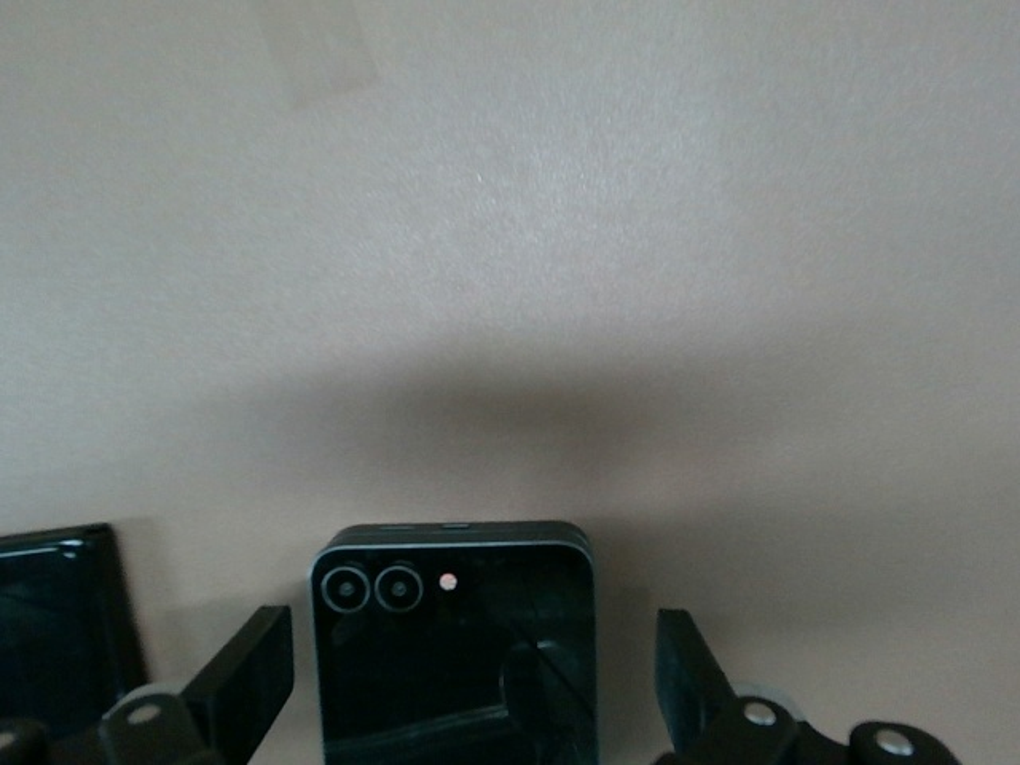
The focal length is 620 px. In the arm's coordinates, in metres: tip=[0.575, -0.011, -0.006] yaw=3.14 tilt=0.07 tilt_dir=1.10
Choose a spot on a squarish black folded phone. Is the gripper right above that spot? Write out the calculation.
Squarish black folded phone: at (455, 639)
Going straight down, the gripper lands at: (476, 623)
Gap right in the image ≈ -0.003 m
Gap up in the image ≈ 0.003 m
Image right, in the arm's axes = (cos(yaw), sin(yaw)) = (cos(3.14), sin(3.14)) = (-1.000, 0.002)
Image up, in the arm's axes = (-sin(yaw), cos(yaw)) = (-0.002, -1.000)
Move = gap right * image right + gap up * image up = -0.003 * (-1.000, 0.002) + 0.003 * (-0.002, -1.000) = (0.003, -0.003) m
New position = tip + move = (0.575, -0.011) + (0.003, -0.003) = (0.578, -0.014) m
Length of the move = sqrt(0.003^2 + (-0.003)^2) = 0.004 m
Lined up (within 0.02 m)? 0.004 < 0.02, so yes
